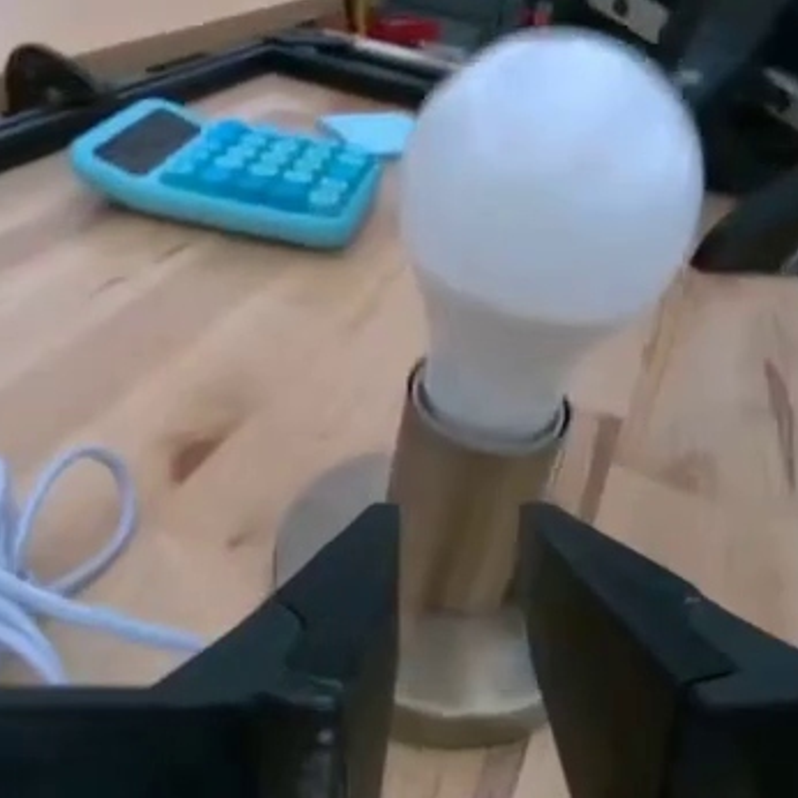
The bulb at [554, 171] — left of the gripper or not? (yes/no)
no
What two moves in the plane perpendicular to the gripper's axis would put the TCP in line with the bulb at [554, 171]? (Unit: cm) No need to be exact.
right: 2cm; up: 5cm
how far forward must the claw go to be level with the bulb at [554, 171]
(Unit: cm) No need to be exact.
about 3cm
